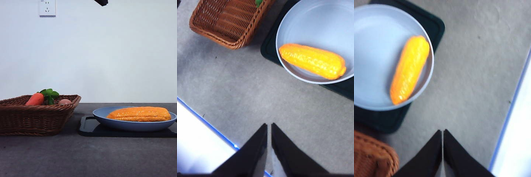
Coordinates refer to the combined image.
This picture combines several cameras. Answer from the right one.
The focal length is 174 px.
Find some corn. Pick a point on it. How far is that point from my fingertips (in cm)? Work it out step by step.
Where the fingertips would meet: pixel (444, 134), depth ≈ 12.3 cm
Corn: pixel (409, 68), depth ≈ 33.5 cm
Forward = object depth - fingertip depth = 33.5 - 12.3 = 21.2 cm
Right of the fingertips ≈ -6.5 cm
Down from the fingertips ≈ -7.5 cm
Straight-line distance = √(forward² + right² + down²) = √(21.2² + (-6.5)² + (-7.5)²) = 23.4 cm
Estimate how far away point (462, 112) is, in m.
0.384
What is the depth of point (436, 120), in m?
0.372
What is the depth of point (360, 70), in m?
0.355
